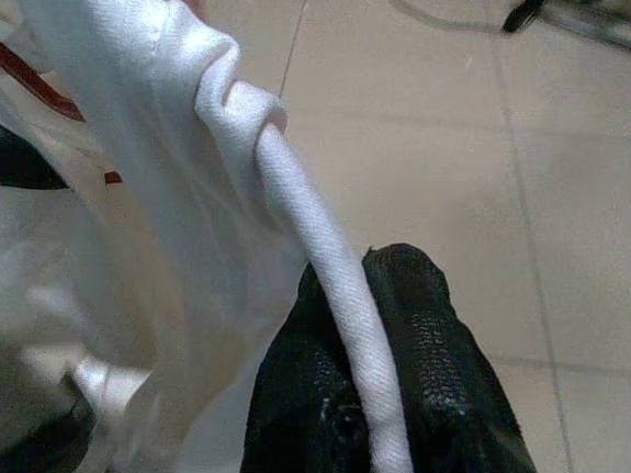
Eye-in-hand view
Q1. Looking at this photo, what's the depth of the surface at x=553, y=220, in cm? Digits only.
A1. 88.5

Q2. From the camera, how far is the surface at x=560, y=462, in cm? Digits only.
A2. 66.8

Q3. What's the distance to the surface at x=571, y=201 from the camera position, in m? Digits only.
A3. 0.906

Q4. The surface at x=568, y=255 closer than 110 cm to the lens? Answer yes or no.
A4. Yes

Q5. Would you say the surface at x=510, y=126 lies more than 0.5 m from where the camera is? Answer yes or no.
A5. Yes

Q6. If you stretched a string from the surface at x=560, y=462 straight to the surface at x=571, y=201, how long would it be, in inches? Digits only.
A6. 19.9

